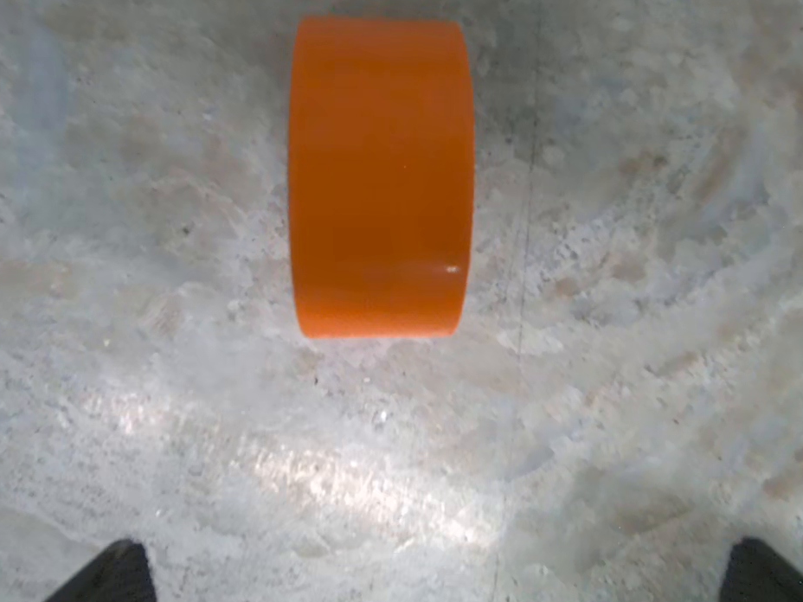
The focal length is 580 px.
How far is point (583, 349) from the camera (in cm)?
15.2
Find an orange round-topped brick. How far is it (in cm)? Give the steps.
Location: (379, 74)
Edge pixels: (288, 176), (472, 176)
Size in the image = 472 - 288 = 184 px
True size ~ 3.2 cm
Distance from the camera = focal length * true size / size in the image = 580 * 3.2 / 184 = 10.1 cm
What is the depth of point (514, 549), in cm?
16.3
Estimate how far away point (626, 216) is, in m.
0.146
